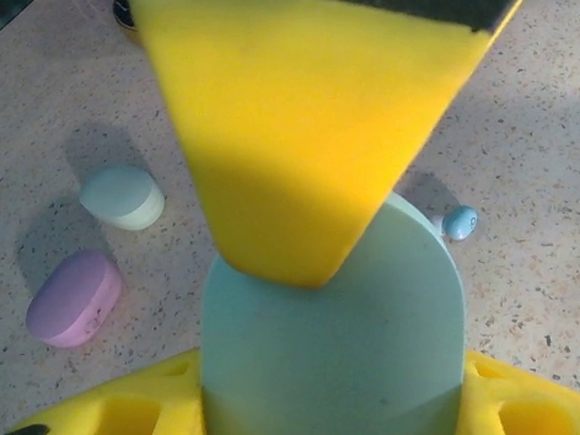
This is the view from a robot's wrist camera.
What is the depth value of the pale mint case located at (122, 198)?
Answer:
32.6 cm
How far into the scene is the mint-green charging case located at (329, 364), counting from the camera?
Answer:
6.9 cm
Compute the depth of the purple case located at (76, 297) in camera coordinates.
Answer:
29.1 cm
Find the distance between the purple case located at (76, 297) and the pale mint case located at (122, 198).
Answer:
7.1 cm
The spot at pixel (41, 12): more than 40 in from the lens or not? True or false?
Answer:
false
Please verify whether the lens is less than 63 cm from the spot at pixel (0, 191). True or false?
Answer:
true
